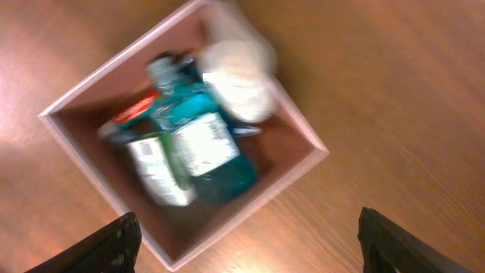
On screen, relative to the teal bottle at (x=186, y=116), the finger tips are lower.
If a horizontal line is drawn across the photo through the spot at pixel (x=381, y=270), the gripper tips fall above it.
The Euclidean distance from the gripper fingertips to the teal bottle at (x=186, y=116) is 21 cm.
